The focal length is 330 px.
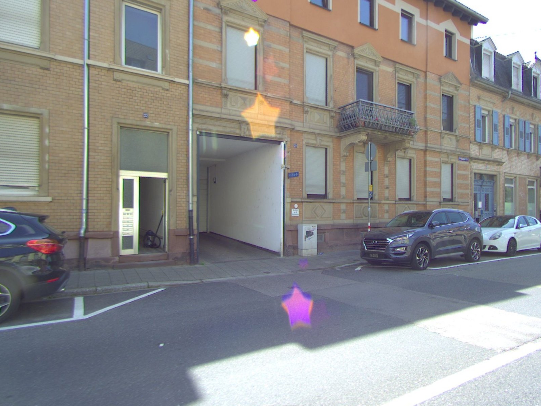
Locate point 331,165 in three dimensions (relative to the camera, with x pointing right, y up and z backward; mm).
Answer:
(2308, 1336, -12440)

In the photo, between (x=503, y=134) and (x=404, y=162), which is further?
(x=503, y=134)

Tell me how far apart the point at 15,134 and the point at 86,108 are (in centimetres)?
159

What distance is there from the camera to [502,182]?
737 inches

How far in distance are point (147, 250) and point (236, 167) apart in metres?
5.75

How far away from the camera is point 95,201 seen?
862 cm

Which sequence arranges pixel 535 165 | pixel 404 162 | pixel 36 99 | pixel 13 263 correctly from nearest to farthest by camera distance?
pixel 13 263 < pixel 36 99 < pixel 404 162 < pixel 535 165

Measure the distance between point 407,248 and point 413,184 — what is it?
7.02m

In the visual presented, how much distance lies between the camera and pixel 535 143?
20517 millimetres

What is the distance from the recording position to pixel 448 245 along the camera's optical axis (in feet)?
31.6

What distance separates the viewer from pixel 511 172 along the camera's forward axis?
62.2 ft

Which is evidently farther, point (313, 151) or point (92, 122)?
point (313, 151)

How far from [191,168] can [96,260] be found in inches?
130

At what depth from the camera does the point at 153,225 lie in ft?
41.2

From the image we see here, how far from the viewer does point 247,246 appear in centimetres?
1299

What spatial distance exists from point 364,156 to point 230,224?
673 centimetres

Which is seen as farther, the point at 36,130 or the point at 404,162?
the point at 404,162

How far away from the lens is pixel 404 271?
8289 millimetres

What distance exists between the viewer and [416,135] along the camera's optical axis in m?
14.8

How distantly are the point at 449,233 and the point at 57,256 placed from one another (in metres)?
9.47

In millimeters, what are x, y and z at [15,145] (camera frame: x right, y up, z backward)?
(-5897, 1275, -8151)

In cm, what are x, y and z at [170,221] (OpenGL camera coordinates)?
(-277, -50, -948)

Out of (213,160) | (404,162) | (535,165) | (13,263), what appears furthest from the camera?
(535,165)
